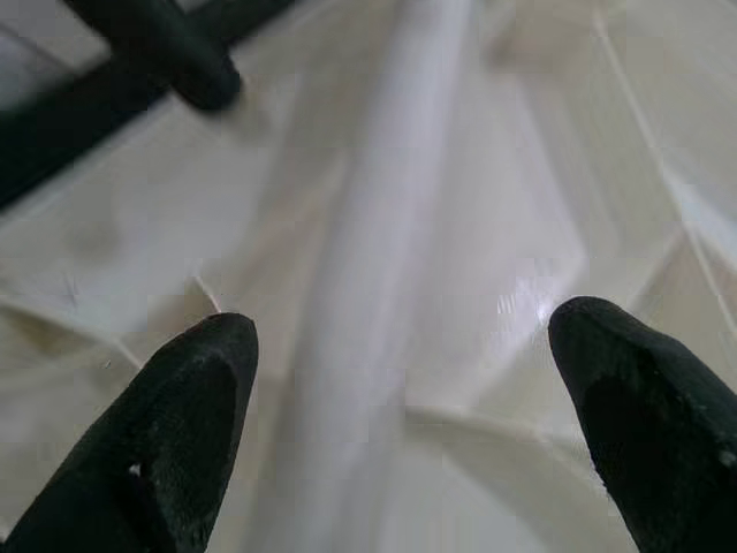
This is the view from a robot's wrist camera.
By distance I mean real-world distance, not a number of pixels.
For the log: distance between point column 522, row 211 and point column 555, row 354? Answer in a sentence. Between point column 522, row 211 and point column 555, row 354, the distance is 12.6 cm.
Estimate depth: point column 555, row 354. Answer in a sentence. The camera sees point column 555, row 354 at a depth of 10.0 cm.
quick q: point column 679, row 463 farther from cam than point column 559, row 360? no
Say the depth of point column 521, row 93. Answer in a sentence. The distance between the lens and point column 521, row 93 is 22.3 cm.
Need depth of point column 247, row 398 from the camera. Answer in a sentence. Looking through the camera, point column 247, row 398 is about 9.5 cm away.
